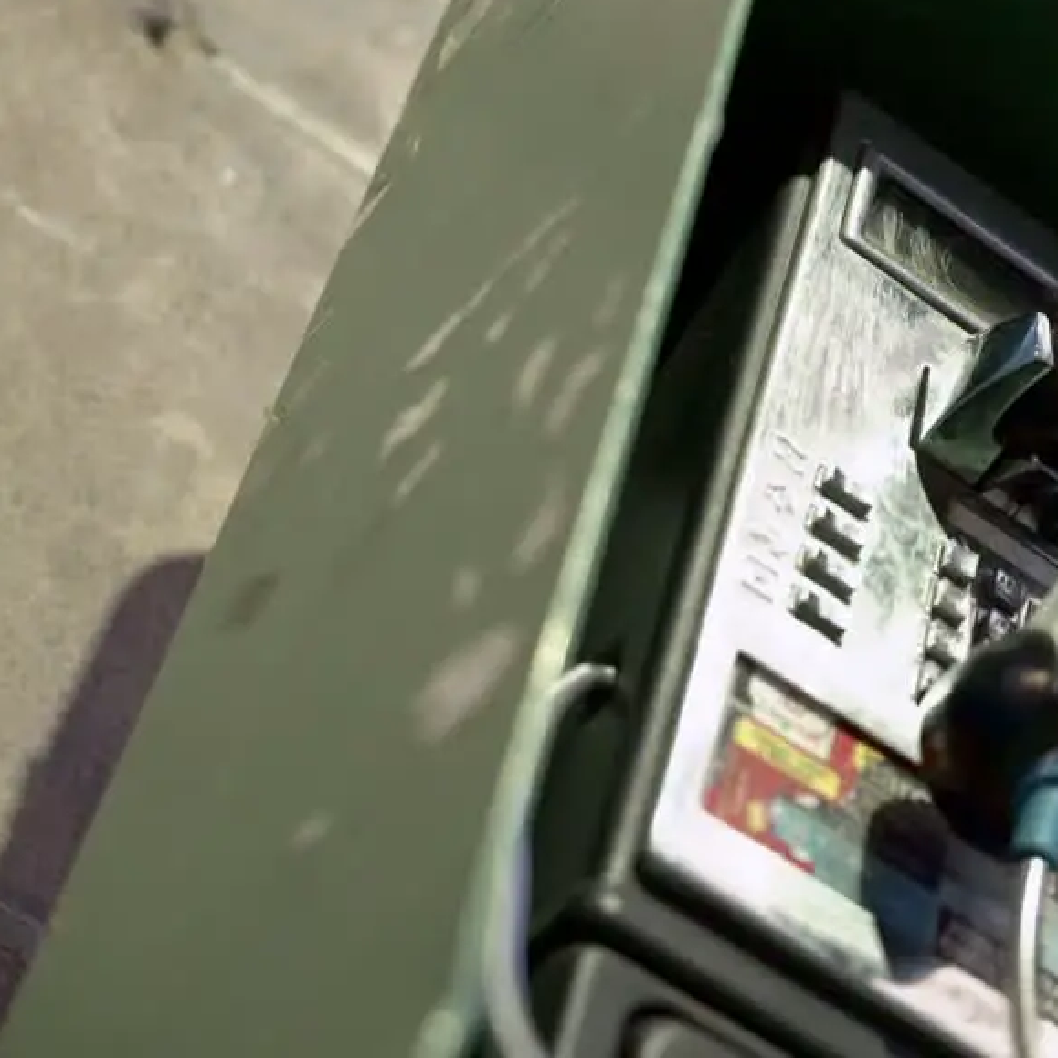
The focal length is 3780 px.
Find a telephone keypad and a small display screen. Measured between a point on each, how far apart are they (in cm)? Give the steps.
Telephone keypad: pixel (971, 607), depth ≈ 138.2 cm
Small display screen: pixel (940, 256), depth ≈ 150.6 cm
Offset across the image ≈ 13.4 cm
Depth offset = 150.6 - 138.2 = 12.4 cm
Straight-line distance = sqrt(offset across the image^2 + depth offset^2) = sqrt(13.4^2 + 12.4^2) = 18.3 cm
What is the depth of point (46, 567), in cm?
151.8
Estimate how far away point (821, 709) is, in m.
1.31
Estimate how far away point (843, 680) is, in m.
1.32
